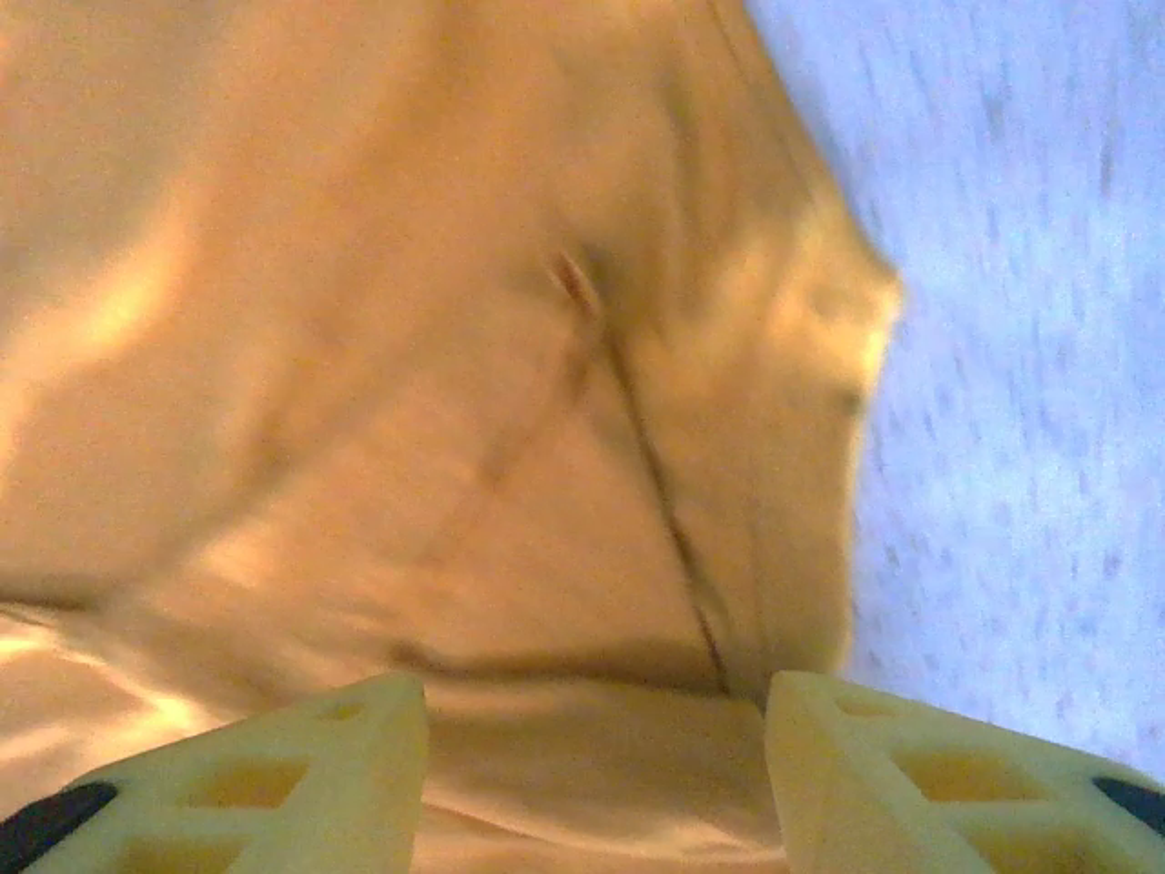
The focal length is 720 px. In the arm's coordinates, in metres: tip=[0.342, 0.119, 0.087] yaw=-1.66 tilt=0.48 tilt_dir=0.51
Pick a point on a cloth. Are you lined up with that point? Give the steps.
Cloth: at (446, 332)
Spot straight below the gripper: (686, 573)
Offset right in the image ≈ -0.058 m
Offset up in the image ≈ 0.057 m
Image right, in the arm's axes = (cos(yaw), sin(yaw)) = (cos(-1.66), sin(-1.66)) = (-0.089, -0.996)
Image up, in the arm's axes = (-sin(yaw), cos(yaw)) = (0.996, -0.089)
Move = offset right × image right + offset up × image up = -0.058 × (-0.089, -0.996) + 0.057 × (0.996, -0.089) = (0.062, 0.053) m
Goal = tip + move = (0.342, 0.119) + (0.062, 0.053) = (0.404, 0.172) m
Distance to move = √(0.062² + 0.053²) = 0.082 m
Lined up (within 0.02 m)? 0.082 ≥ 0.02, so no
